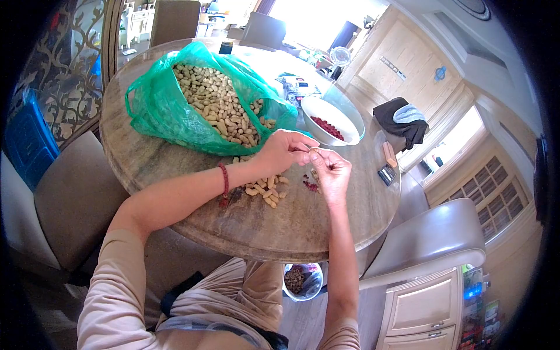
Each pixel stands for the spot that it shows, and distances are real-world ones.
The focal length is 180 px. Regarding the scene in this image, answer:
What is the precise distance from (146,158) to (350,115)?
2.660 feet

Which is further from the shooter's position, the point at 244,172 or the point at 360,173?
the point at 360,173

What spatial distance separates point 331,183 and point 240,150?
18.7cm

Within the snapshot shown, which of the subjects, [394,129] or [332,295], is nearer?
[332,295]

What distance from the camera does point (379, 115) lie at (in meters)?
1.239

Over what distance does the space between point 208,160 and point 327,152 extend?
9.46 inches

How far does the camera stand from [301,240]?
33.3cm

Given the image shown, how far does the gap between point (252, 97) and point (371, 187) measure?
1.498ft

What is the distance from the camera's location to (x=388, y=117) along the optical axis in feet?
3.812

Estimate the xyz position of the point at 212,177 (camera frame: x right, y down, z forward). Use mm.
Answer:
(-93, -4, 258)

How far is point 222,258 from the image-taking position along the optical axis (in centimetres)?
53.7

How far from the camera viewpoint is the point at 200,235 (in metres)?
0.285

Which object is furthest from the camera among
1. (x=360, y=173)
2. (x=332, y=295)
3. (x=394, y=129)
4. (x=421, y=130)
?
(x=394, y=129)

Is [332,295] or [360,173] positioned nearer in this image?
[332,295]

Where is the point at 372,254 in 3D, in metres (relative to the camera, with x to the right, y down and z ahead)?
(0.495, 0.376, 0.748)

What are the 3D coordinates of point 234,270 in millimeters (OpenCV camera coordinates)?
(-121, 273, 482)

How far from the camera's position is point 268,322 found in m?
0.374

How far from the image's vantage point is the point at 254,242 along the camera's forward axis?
29.9 cm

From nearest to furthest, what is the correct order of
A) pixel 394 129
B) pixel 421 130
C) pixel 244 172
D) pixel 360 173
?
1. pixel 244 172
2. pixel 360 173
3. pixel 421 130
4. pixel 394 129

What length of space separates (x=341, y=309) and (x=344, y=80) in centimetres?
260.5

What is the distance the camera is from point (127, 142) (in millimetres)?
288

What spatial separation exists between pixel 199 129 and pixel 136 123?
0.142 metres

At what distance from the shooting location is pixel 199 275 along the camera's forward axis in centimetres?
47.8
